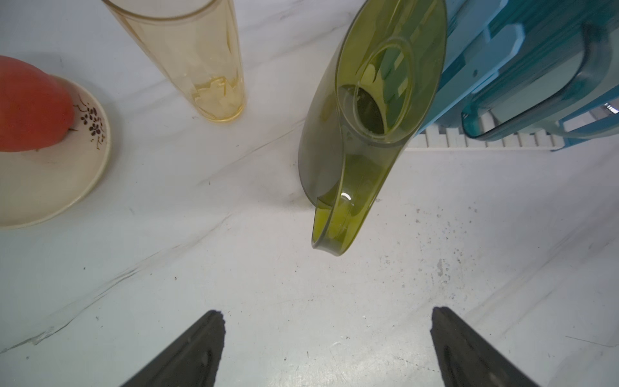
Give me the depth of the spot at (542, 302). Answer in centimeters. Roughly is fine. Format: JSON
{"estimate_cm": 30}
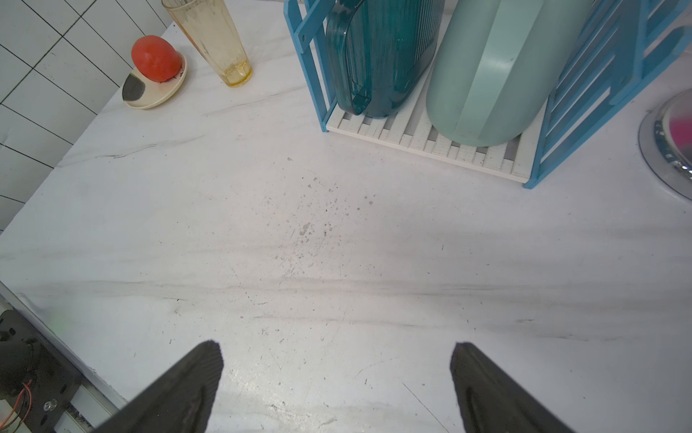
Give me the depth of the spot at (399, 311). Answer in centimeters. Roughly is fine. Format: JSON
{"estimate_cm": 28}
